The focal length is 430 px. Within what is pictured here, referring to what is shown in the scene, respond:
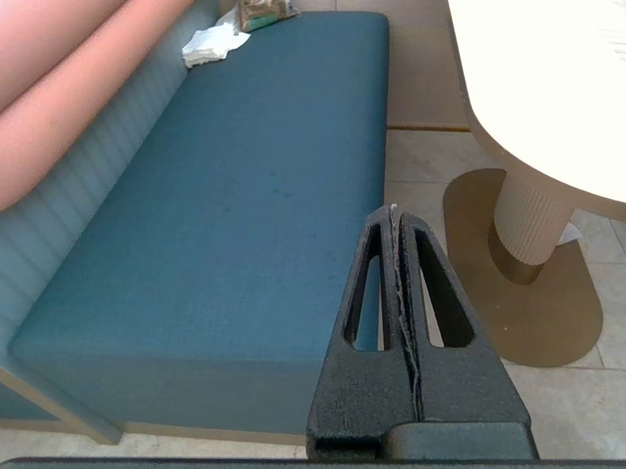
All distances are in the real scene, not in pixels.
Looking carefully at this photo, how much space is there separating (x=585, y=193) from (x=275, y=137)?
2.182ft

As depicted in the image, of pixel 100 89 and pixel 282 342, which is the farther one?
pixel 100 89

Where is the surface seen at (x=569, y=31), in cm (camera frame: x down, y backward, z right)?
(-26.4, -52.6, 33.3)

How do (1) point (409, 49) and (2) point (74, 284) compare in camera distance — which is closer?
(2) point (74, 284)

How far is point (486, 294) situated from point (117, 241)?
2.998ft

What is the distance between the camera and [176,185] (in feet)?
2.686

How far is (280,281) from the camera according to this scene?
643mm

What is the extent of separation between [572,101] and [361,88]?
0.645 metres

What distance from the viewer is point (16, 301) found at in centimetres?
62.4

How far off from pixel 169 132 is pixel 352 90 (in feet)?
1.373

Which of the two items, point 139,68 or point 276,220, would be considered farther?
point 139,68

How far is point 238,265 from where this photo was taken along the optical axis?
2.204ft

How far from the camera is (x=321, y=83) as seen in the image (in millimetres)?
1033

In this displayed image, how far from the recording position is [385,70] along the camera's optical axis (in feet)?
3.646

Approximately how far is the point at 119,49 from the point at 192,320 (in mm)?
480

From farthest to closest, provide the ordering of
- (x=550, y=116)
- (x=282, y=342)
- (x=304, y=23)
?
(x=304, y=23) > (x=282, y=342) > (x=550, y=116)

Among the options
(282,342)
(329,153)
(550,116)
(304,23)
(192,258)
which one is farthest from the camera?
(304,23)

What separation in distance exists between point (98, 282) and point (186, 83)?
0.609m

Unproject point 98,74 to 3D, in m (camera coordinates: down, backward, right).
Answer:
(-0.252, -0.707, -0.336)

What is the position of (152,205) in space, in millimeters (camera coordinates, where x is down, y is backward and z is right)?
(-51, -787, -283)

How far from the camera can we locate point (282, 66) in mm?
1110

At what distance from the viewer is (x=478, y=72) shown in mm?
461

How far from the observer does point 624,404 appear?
942mm
